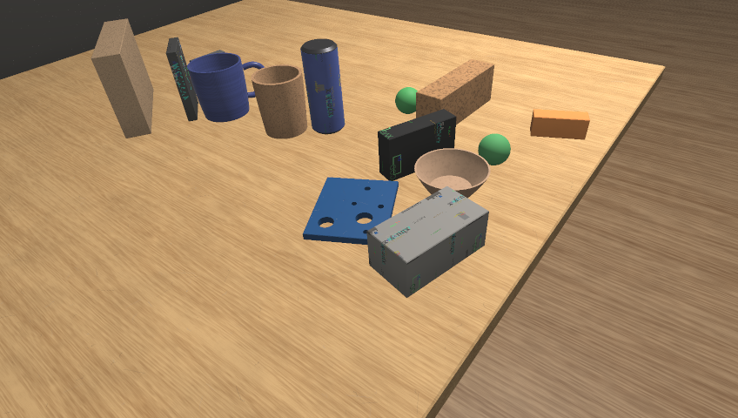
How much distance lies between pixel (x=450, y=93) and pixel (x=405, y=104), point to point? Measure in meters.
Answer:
0.088 m
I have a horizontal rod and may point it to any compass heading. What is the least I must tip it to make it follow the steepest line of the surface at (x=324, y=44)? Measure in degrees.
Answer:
2°
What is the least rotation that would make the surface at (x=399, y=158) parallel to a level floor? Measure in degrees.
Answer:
90°
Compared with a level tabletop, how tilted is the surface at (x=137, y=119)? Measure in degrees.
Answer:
90°
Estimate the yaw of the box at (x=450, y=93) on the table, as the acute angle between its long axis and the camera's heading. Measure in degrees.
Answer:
43°
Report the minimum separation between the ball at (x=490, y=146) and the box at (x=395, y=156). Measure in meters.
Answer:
0.033 m
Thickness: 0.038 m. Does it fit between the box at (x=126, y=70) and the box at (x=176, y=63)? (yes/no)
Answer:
yes
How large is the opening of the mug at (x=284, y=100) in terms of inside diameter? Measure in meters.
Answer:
0.067 m
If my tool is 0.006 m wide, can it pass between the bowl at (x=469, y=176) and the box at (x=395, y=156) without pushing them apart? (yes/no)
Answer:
yes
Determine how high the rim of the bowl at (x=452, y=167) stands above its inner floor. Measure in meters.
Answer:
0.030 m
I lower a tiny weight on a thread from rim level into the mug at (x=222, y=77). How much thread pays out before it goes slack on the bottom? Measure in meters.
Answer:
0.086 m
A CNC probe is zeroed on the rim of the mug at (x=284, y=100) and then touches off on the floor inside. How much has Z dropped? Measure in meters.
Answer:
0.089 m
